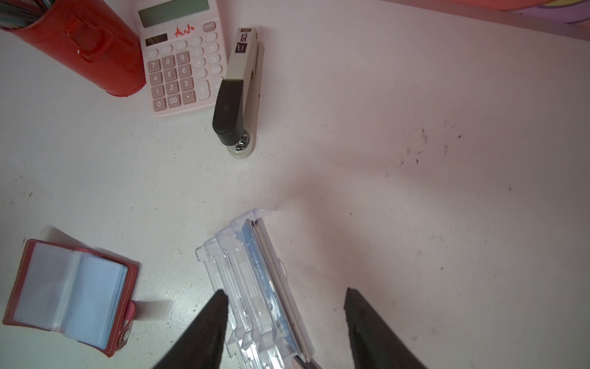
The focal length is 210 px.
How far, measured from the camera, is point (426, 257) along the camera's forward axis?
227 mm

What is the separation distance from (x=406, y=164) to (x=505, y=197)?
10.5 cm

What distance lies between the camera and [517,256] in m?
0.21

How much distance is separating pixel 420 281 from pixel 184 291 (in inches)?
10.90

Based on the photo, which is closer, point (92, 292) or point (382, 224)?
point (382, 224)

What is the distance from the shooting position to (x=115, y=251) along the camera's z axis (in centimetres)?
28.1

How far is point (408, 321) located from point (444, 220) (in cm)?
11.0

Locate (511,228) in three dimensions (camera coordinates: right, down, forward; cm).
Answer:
(24.3, 4.4, 21.9)

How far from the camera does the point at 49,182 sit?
31.1 centimetres

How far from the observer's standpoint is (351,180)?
0.25 metres

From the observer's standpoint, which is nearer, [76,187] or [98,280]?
[98,280]

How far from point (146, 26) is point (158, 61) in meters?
0.05

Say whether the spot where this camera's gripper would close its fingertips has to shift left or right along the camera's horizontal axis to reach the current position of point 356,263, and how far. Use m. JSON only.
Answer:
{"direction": "right", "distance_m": 0.085}

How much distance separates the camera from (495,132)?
23.4 cm

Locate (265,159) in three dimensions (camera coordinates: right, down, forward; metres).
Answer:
(-0.022, -0.029, 0.267)

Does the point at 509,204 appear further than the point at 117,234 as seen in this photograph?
No

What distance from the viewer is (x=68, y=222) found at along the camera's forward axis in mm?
297

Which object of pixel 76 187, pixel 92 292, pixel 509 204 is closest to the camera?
pixel 509 204

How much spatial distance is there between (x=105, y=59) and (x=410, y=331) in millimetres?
460

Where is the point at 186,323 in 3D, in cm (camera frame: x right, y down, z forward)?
(-11.8, 16.2, 25.5)

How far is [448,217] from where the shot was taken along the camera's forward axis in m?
0.23

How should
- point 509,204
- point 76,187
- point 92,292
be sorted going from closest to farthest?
point 509,204, point 92,292, point 76,187

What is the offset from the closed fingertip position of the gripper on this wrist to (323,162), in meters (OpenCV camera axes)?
(0.052, -0.075, 0.162)

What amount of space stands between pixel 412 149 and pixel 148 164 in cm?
34.5

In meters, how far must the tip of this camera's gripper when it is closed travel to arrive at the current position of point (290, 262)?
0.16

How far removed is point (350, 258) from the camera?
23.7 centimetres

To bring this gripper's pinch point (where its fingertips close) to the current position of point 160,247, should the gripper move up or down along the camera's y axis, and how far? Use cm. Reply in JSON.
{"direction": "down", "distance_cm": 2.8}
